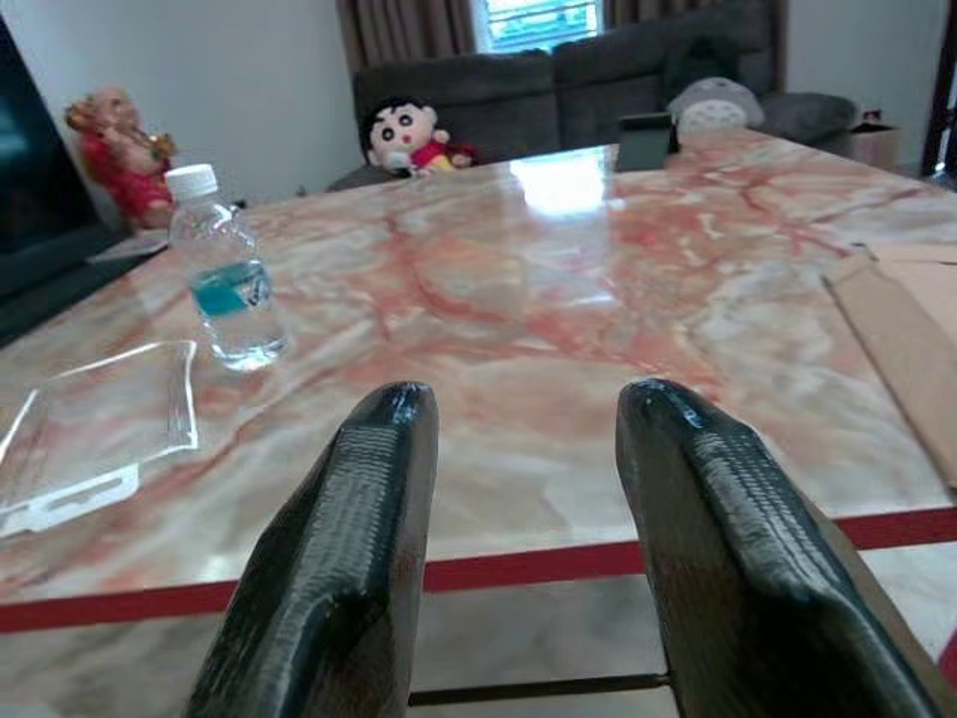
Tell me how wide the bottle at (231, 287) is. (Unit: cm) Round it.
approx. 5 centimeters
